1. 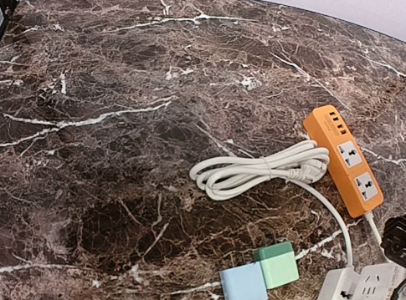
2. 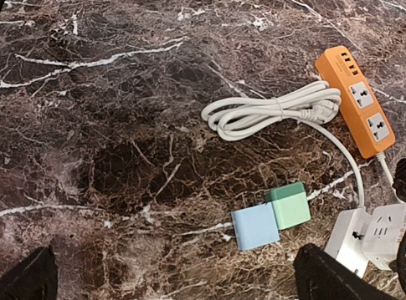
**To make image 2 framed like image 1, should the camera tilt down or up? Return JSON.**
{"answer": "up"}

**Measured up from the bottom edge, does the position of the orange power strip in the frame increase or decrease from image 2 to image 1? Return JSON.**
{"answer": "decrease"}

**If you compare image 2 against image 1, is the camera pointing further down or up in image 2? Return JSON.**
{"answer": "down"}

